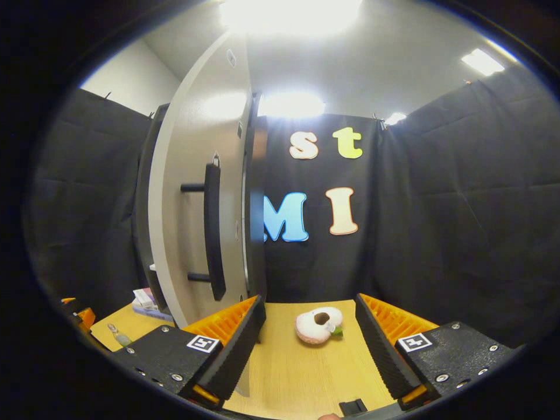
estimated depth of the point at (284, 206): 97.9 centimeters
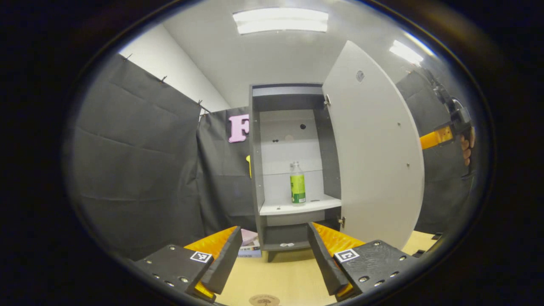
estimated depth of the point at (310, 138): 83.8 centimeters
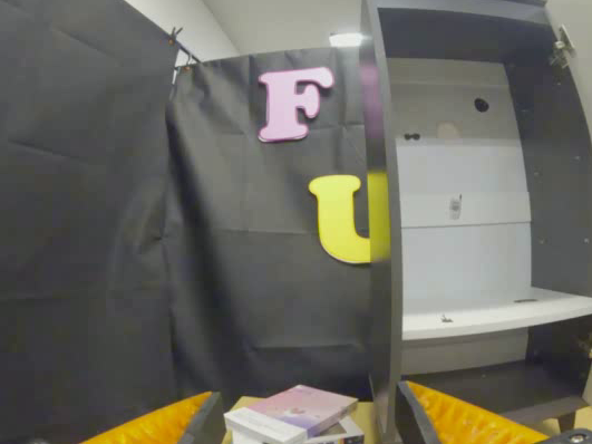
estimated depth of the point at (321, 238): 107.5 centimeters
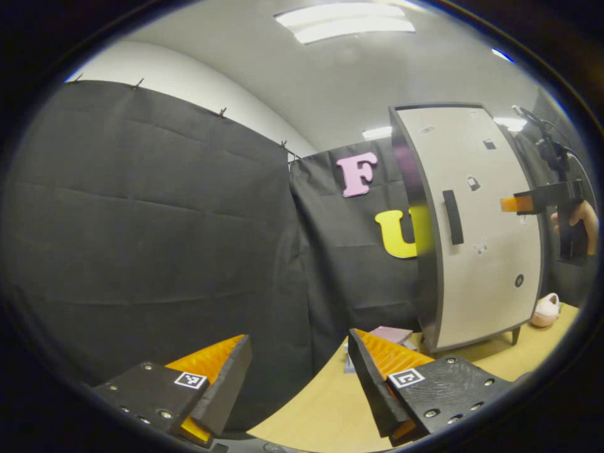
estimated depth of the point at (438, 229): 42.5 centimeters
